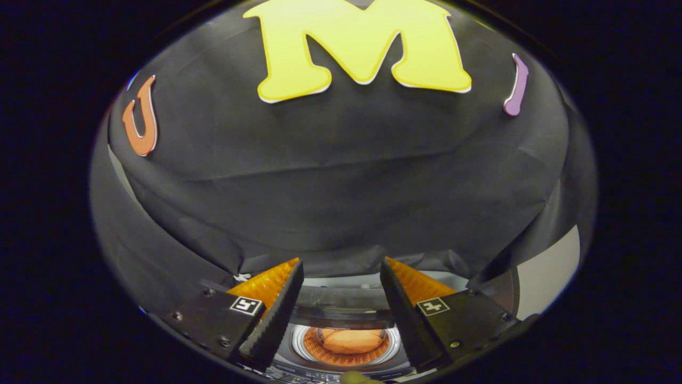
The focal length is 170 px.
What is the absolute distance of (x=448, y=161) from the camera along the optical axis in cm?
36.6

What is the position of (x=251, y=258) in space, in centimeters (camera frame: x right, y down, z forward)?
(-63.1, 49.7, 94.8)

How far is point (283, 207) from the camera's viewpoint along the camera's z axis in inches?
18.37

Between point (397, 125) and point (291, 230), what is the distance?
1.667ft

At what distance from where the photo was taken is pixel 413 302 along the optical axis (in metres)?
0.075

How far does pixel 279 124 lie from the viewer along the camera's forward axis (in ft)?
0.893

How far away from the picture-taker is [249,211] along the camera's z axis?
19.03 inches

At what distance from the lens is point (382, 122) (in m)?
0.281

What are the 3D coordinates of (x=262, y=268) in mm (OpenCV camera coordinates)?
(-575, 595, 982)

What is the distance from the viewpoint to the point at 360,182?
0.402m

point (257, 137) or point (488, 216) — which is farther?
point (488, 216)

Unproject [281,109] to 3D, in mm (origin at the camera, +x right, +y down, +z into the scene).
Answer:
(-112, -168, 249)

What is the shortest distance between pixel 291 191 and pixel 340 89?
11.50 inches

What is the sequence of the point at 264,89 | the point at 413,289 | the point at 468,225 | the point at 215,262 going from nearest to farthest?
the point at 413,289 → the point at 264,89 → the point at 468,225 → the point at 215,262

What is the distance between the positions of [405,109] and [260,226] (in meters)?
0.602

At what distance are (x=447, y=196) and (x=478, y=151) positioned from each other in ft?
0.641

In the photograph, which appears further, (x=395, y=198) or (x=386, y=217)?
(x=386, y=217)

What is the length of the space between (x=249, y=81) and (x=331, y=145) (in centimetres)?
21.9

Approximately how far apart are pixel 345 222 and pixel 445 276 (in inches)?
30.74

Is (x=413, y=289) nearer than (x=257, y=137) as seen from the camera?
Yes

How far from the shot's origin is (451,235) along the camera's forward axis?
0.695 m

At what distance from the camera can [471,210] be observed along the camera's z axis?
1.809 feet

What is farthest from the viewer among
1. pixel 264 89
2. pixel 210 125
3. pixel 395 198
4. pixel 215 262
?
pixel 215 262
